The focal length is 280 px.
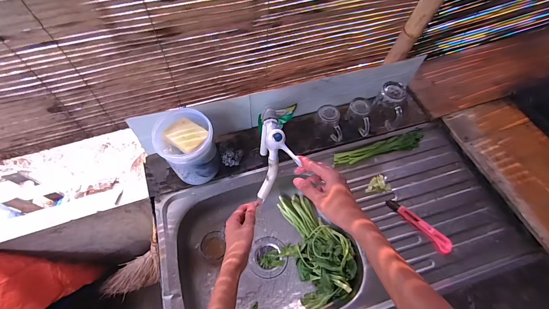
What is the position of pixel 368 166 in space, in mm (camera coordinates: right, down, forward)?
(269, 34, 806)

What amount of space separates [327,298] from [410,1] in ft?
2.713

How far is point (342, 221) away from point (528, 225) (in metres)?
0.571

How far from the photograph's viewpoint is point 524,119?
80.7cm

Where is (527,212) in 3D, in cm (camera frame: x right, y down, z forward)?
(62.0, 14.3, 69.1)

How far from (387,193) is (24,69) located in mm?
918

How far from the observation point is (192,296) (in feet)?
2.359

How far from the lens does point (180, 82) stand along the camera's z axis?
0.796 m

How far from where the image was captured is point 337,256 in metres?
0.720

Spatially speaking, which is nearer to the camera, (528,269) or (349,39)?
(349,39)

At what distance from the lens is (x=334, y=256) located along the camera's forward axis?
725 mm

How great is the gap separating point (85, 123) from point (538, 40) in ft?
5.051

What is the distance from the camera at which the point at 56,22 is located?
1.839ft

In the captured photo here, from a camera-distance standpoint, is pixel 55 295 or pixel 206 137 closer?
pixel 206 137

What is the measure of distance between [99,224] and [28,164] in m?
1.376

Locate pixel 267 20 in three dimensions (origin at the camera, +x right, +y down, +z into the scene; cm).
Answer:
(-1.8, -33.7, 70.9)

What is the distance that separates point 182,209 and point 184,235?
0.086 metres

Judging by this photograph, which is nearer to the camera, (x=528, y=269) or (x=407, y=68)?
(x=407, y=68)

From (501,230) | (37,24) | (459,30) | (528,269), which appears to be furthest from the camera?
(528,269)

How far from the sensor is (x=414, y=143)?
0.845m

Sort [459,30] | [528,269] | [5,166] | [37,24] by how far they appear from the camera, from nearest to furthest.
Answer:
[37,24]
[459,30]
[528,269]
[5,166]

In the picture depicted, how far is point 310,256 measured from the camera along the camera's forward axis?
2.505 ft

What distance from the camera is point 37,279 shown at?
1.026 meters
